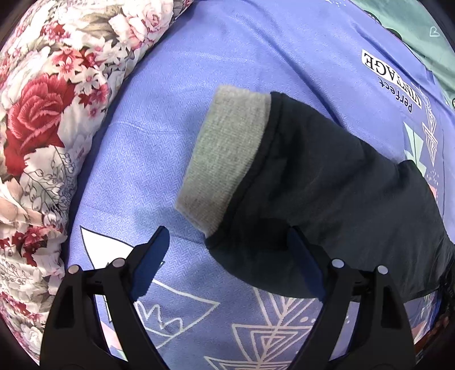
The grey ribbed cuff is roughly 34 mm across.
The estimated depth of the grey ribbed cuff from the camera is 99 mm.
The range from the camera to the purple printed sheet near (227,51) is 161 mm.
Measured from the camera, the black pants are 109 mm away.
